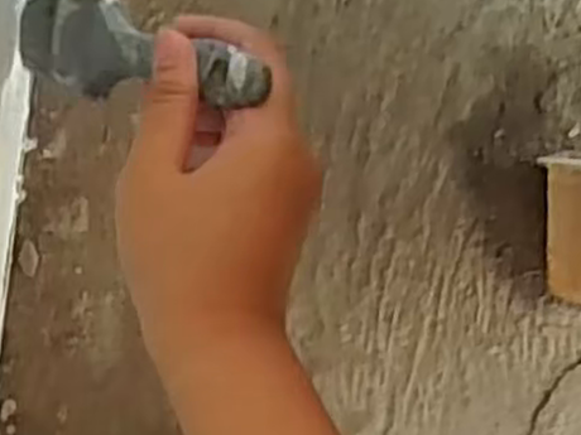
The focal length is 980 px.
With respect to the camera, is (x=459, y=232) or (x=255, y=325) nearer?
(x=255, y=325)

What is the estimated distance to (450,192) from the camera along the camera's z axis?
3.185 ft

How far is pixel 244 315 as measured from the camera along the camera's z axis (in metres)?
0.35

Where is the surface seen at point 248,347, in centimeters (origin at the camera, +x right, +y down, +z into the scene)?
(-1.5, 4.6, 34.9)

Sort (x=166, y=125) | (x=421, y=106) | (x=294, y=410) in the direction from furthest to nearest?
(x=421, y=106) > (x=166, y=125) > (x=294, y=410)

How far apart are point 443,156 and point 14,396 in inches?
18.69

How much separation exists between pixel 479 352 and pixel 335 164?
0.24m

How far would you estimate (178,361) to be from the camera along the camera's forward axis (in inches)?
13.96

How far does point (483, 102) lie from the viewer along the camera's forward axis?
97.5 centimetres

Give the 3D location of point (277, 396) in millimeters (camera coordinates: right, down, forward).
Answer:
(-5, 62, 339)

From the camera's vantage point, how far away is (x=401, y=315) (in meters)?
0.97

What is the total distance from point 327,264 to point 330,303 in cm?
3.9

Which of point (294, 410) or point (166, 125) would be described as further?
point (166, 125)

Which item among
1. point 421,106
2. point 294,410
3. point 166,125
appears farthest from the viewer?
point 421,106

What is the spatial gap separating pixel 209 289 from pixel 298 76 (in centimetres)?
62.7

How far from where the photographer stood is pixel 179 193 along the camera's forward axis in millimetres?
368

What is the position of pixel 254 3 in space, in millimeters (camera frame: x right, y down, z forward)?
(-35, -207, 949)

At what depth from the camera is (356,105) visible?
0.96 m

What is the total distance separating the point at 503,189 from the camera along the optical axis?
0.98m

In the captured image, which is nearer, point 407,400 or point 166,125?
point 166,125

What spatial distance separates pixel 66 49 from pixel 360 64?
1.682ft

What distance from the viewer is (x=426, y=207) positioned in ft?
3.18

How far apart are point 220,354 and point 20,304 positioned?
0.64 metres
